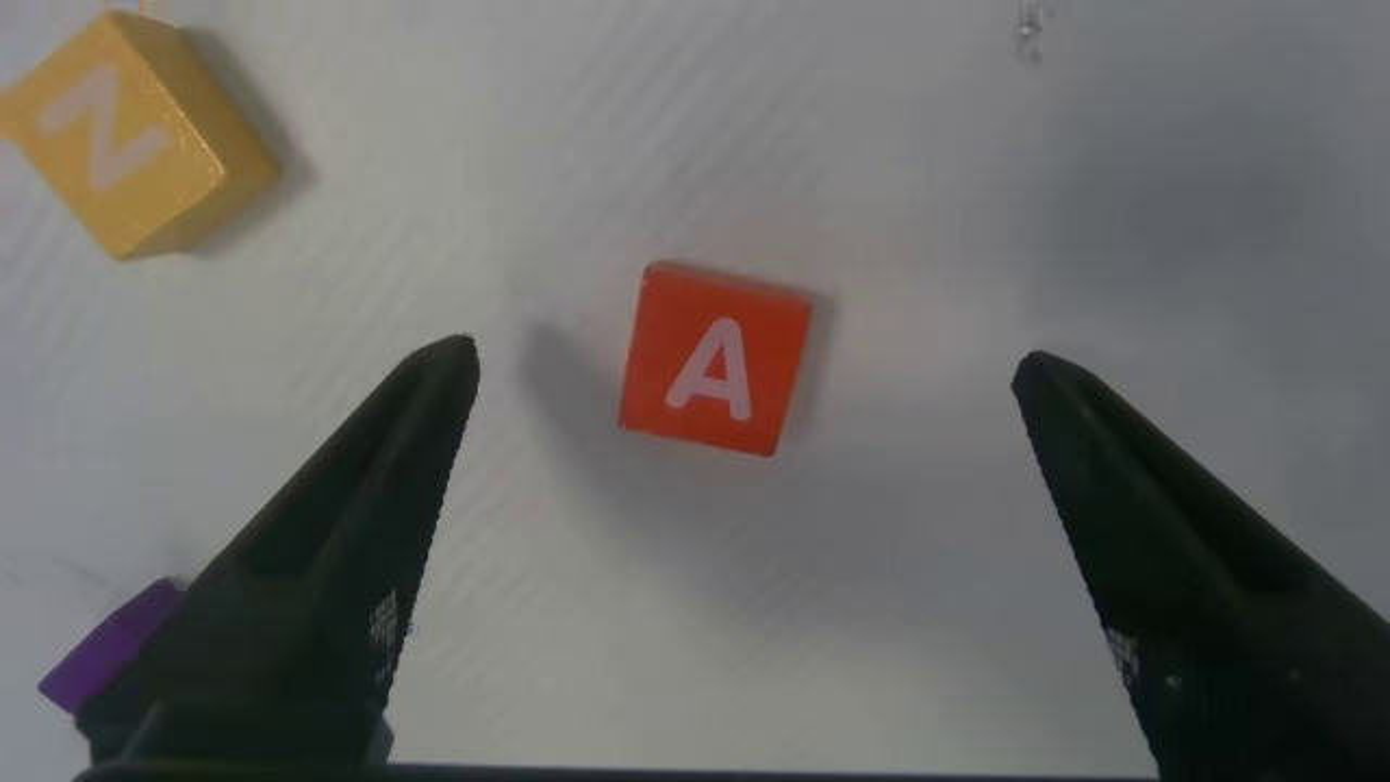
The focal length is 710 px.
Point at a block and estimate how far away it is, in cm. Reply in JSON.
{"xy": [715, 361], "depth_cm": 12.5}
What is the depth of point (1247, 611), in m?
0.074
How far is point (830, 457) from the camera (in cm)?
14.7
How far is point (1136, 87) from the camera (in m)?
0.124
